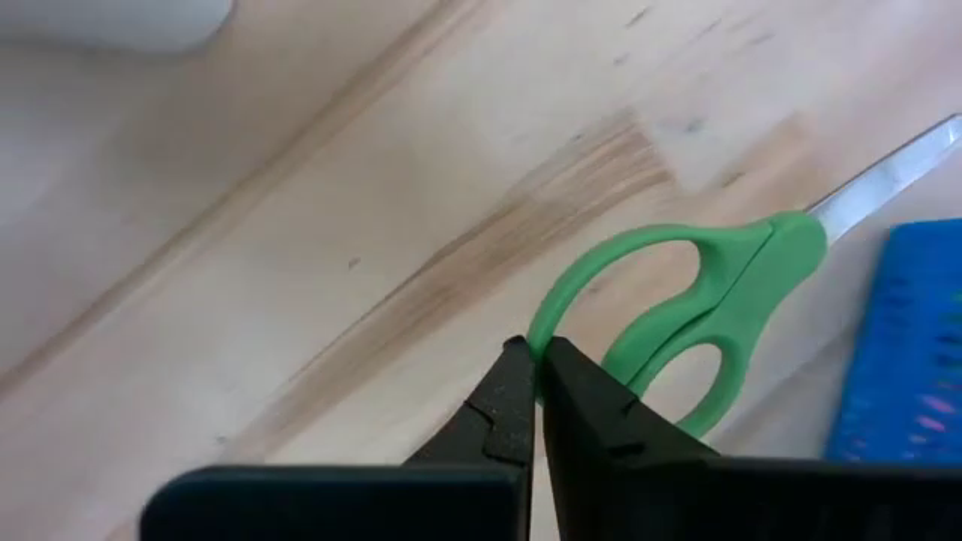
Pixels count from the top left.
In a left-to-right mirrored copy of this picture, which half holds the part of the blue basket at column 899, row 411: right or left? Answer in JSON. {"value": "left"}
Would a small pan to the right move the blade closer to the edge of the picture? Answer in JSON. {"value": "no"}
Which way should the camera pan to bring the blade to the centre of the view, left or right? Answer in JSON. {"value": "right"}
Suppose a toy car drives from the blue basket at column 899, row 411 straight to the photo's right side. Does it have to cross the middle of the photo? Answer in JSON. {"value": "no"}
